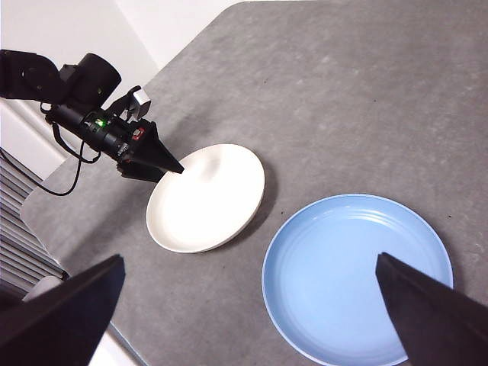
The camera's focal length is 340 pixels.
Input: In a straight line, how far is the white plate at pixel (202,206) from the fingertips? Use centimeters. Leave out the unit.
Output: 42.0
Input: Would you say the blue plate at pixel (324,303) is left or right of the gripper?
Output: right
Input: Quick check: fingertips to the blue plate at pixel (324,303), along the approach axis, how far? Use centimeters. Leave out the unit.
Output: 20.2
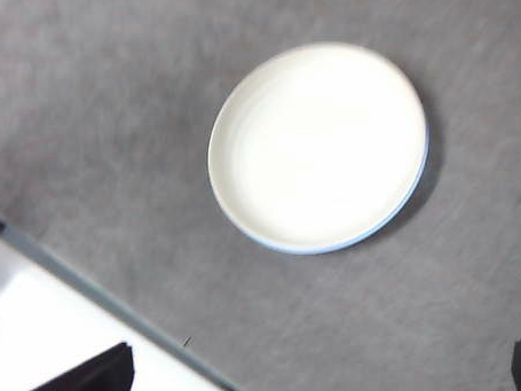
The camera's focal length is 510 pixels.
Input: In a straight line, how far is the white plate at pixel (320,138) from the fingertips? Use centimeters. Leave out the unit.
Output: 39.0
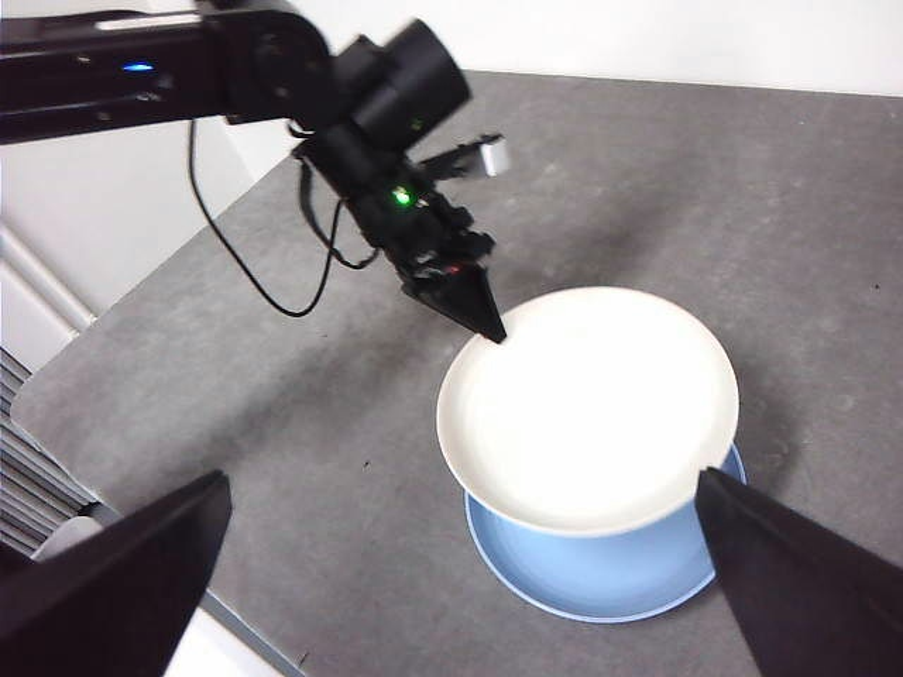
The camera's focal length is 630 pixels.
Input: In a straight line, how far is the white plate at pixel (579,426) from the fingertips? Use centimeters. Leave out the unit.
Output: 33.5
